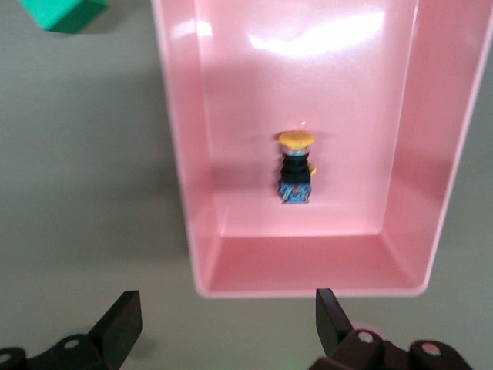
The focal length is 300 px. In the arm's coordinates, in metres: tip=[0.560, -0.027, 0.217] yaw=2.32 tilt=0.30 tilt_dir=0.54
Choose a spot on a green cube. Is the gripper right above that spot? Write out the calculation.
Green cube: at (57, 15)
Going straight down, the gripper lands at: (248, 163)
Error right in the picture ≈ -0.169 m
Error up in the picture ≈ 0.156 m
Picture right, in the arm's axes = (cos(yaw), sin(yaw)) = (cos(2.32), sin(2.32)) = (-0.681, 0.732)
Picture up, in the arm's axes = (-sin(yaw), cos(yaw)) = (-0.732, -0.681)
Move = error right × picture right + error up × picture up = -0.169 × (-0.681, 0.732) + 0.156 × (-0.732, -0.681) = (0.001, -0.230) m
Target = tip + move = (0.560, -0.027) + (0.001, -0.230) = (0.561, -0.257) m
Distance to move = √(0.001² + (-0.230)²) = 0.230 m
Lined up (within 0.02 m)? 0.230 ≥ 0.02, so no
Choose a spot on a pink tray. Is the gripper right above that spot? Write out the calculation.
Pink tray: at (379, 76)
Going straight down, the gripper lands at: (248, 163)
Error right in the picture ≈ 0.141 m
Error up in the picture ≈ 0.101 m
Picture right, in the arm's axes = (cos(yaw), sin(yaw)) = (cos(2.32), sin(2.32)) = (-0.681, 0.732)
Picture up, in the arm's axes = (-sin(yaw), cos(yaw)) = (-0.732, -0.681)
Move = error right × picture right + error up × picture up = 0.141 × (-0.681, 0.732) + 0.101 × (-0.732, -0.681) = (-0.170, 0.034) m
Target = tip + move = (0.560, -0.027) + (-0.170, 0.034) = (0.390, 0.007) m
Distance to move = √((-0.170)² + 0.034²) = 0.173 m
Lined up (within 0.02 m)? 0.173 ≥ 0.02, so no
